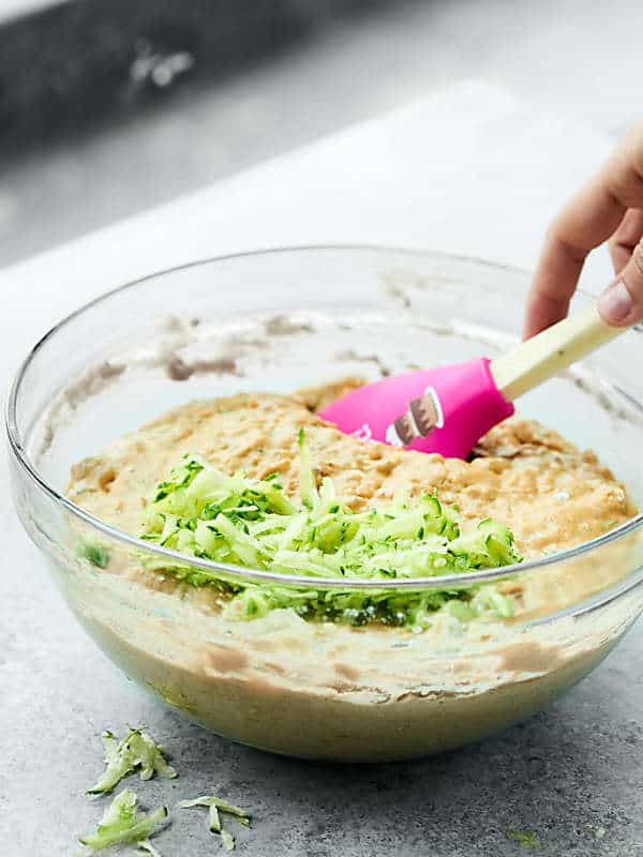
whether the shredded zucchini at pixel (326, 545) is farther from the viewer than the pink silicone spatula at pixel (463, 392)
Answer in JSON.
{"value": false}
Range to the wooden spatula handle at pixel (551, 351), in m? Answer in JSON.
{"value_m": 0.777}
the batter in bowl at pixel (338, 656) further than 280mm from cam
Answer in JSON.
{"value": true}
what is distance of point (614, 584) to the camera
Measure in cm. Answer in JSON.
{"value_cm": 66.0}
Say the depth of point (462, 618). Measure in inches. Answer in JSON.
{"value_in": 25.0}
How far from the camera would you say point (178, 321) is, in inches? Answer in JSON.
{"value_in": 33.3}
